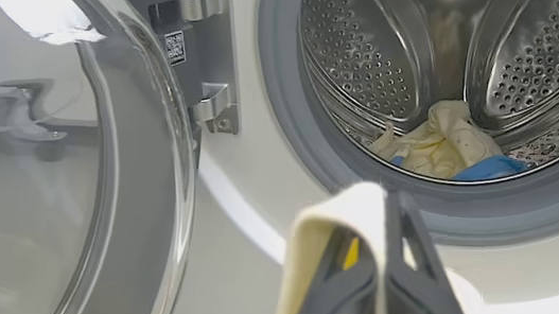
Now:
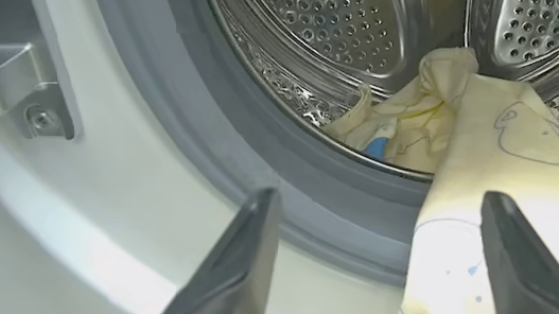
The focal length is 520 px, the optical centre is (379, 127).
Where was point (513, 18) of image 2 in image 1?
[501, 81]
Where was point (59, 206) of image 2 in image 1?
[219, 174]
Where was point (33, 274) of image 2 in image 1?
[199, 213]
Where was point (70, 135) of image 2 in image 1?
[235, 132]
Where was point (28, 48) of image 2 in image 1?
[226, 86]
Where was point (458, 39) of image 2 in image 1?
[459, 95]
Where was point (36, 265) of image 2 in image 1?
[203, 207]
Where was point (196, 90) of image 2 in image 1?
[305, 112]
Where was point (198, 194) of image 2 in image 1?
[297, 172]
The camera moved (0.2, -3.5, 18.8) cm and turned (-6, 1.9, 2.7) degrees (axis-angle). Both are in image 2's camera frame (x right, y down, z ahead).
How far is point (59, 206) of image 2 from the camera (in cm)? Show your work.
Match in image 1: (219, 174)
Lens distortion: small
Without the rotation = (219, 174) rotated by (6, -1.9, -2.7) degrees = (202, 128)
Disparity in x = 202 - 59 = 143 px
Pixels from centre = 202 - 379 = -177 px
Depth = (focal length * move right - pixels from centre * move ahead) / disparity = (520 * 0.2 - (-177) * 18.8) / 143 = (104 - (-3327.6)) / 143 = 3431.6 / 143 = 24.0 cm
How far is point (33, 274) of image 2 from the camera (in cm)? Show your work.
Match in image 1: (199, 213)
Lens distortion: too large to triangulate
Estimated depth ~ 23.8 cm
